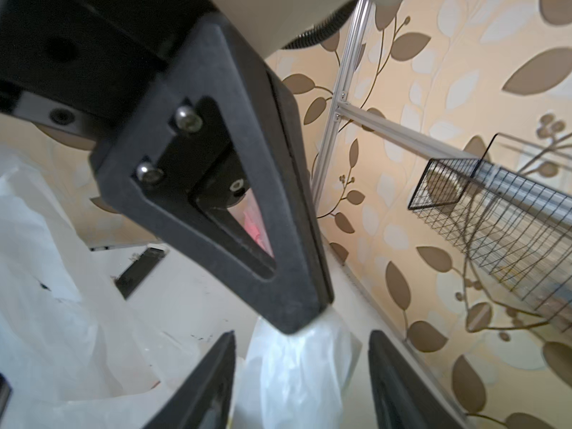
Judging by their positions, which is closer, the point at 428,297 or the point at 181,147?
the point at 181,147

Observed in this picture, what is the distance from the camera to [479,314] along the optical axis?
1.458 ft

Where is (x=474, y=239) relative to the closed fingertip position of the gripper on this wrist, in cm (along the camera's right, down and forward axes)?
(35.5, -0.4, 34.3)

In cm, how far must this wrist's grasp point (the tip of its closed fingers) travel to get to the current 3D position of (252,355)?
2.4

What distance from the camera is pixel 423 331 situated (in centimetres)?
54.4

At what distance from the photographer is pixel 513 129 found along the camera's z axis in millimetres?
381

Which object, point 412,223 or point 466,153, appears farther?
point 412,223

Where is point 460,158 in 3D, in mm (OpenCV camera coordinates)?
(341, -102, 447)

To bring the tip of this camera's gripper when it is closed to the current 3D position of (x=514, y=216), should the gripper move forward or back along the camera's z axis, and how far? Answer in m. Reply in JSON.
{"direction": "forward", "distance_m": 0.279}

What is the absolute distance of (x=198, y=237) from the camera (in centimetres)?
7.8

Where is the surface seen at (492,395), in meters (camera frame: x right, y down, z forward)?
(0.391, 0.320, 0.439)

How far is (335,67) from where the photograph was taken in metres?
0.729

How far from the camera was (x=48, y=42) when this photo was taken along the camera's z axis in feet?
0.223

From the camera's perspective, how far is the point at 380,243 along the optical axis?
0.648 meters

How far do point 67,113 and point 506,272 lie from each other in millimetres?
574

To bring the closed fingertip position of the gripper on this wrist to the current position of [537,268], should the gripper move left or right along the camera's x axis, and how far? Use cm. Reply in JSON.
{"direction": "right", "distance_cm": 39.7}

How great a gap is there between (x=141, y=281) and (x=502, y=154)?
78.9 cm

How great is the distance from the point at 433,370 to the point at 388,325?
125 mm

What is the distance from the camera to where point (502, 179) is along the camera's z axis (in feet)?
1.241

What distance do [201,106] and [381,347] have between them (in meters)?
0.094

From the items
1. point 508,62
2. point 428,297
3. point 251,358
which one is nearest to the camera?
point 251,358

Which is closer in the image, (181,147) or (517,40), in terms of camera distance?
(181,147)

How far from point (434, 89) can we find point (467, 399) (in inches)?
23.89

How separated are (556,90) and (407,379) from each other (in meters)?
0.505

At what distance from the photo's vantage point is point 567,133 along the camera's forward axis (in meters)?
0.324

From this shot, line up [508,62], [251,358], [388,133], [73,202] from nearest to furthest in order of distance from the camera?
[251,358] < [508,62] < [388,133] < [73,202]

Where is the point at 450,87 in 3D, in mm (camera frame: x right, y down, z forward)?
(339, -244, 469)
